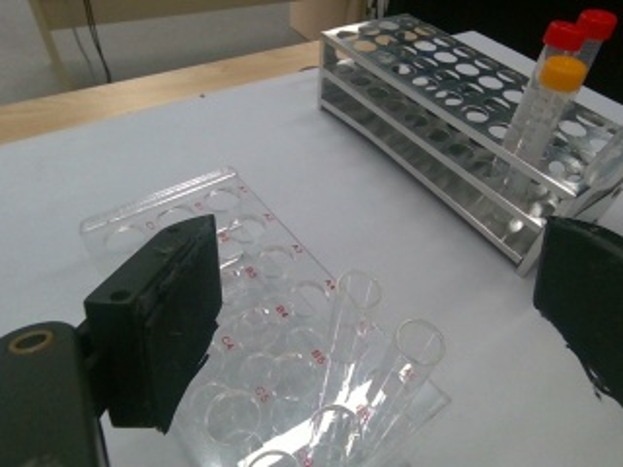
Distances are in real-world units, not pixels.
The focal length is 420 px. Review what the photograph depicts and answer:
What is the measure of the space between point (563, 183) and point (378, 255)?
11.8 cm

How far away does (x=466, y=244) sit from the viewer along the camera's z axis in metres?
0.294

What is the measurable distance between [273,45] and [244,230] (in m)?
2.188

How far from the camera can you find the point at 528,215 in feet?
0.826

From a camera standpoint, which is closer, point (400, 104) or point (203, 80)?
point (400, 104)

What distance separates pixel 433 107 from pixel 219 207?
165 mm

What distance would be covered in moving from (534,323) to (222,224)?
193 mm

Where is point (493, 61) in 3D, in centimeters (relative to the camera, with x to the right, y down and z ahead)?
(14.9, -14.1, 33.6)

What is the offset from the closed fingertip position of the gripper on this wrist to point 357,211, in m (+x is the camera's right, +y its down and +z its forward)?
(0.018, -0.019, 0.202)

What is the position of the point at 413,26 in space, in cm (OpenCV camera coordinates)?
(9.3, -18.7, 37.5)

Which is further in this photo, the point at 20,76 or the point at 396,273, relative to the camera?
the point at 20,76

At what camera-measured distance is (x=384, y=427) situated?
0.139m

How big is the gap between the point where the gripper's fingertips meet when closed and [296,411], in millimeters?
69

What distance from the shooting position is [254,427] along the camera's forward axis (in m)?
0.139

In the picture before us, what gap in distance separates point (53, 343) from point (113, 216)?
0.148 m

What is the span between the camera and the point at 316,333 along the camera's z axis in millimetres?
164

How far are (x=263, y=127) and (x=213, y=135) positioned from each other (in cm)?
4.5

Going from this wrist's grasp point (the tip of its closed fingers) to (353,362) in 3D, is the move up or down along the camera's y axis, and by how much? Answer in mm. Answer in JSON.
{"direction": "down", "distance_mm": 46}

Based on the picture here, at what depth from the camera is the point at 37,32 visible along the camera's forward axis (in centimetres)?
212.3

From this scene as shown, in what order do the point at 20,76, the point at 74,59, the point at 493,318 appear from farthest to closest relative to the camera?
the point at 20,76, the point at 74,59, the point at 493,318

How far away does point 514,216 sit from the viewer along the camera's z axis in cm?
27.9

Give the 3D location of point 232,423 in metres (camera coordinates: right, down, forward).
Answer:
(-0.026, 0.062, 0.139)

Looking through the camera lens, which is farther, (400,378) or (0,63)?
(0,63)

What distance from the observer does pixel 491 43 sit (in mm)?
550

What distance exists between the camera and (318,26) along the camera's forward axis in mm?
2109

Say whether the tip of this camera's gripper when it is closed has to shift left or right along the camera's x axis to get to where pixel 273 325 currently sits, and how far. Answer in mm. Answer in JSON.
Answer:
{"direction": "left", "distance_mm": 31}

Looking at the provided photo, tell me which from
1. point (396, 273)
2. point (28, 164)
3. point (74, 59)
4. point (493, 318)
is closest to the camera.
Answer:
point (493, 318)
